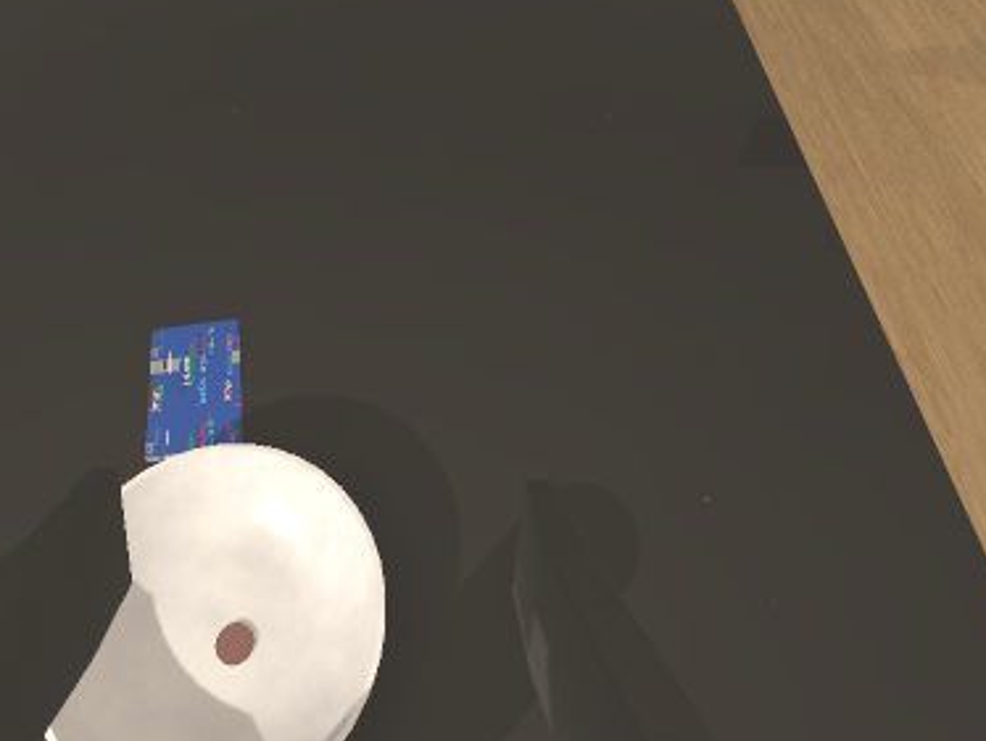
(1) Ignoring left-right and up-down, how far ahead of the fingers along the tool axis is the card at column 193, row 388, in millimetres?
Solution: 259mm.
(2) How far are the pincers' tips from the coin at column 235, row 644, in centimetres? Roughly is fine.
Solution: 25cm.
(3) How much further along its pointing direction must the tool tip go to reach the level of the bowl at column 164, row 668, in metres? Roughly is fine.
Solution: 0.14m.
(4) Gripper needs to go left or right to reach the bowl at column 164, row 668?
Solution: Left.
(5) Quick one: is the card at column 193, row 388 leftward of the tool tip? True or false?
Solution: True.
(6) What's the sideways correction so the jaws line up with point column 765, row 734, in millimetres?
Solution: Right: 183mm.
